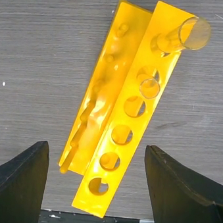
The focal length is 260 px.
Does the yellow holed tube rack at (135, 100) lie left or right of the jaws?
(A) left
(B) right
Answer: B
What's the depth of the yellow holed tube rack at (135, 100) in this frame?
(A) 25.3 centimetres
(B) 16.6 centimetres
Answer: A
